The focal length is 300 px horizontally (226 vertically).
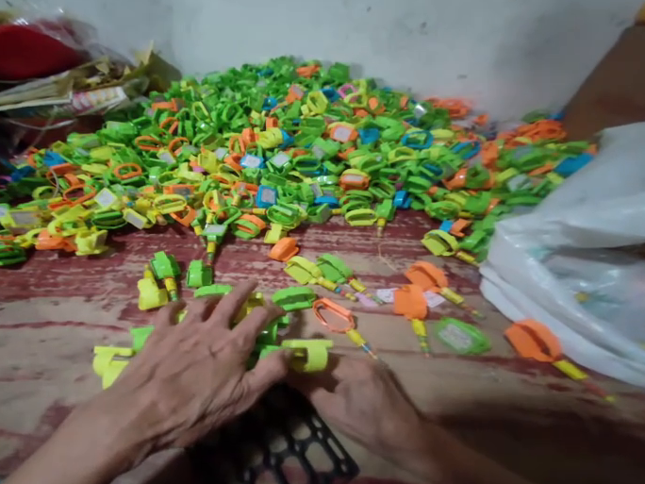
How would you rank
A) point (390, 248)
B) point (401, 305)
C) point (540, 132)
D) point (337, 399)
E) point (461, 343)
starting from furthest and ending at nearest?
point (540, 132) → point (390, 248) → point (401, 305) → point (461, 343) → point (337, 399)

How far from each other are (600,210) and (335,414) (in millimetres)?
432

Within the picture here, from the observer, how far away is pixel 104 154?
0.653 metres

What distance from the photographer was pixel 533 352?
1.224ft

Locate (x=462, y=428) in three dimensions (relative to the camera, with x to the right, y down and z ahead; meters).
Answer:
(0.128, 0.233, 0.288)

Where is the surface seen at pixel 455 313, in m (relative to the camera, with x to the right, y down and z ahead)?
(0.168, 0.125, 0.416)

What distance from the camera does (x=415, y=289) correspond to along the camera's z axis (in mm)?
389

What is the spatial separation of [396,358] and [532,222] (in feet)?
0.935

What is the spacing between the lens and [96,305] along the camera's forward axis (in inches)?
13.87

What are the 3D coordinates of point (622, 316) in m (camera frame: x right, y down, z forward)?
(0.372, 0.129, 0.444)

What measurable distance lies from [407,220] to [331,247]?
0.186 metres

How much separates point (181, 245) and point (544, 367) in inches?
21.02

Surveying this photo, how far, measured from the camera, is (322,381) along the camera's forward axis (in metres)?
0.252

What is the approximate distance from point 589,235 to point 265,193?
0.454 metres

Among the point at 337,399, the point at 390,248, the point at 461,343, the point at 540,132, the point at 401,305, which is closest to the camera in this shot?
the point at 337,399

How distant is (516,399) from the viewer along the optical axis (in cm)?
32.5

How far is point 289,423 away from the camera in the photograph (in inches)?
10.33

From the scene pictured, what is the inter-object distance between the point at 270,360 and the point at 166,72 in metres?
1.200

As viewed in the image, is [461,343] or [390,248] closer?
[461,343]

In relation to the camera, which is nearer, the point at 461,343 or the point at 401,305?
the point at 461,343

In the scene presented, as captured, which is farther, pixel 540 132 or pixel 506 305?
pixel 540 132

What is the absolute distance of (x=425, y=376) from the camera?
33.1 cm

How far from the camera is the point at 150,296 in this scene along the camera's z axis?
0.336 m
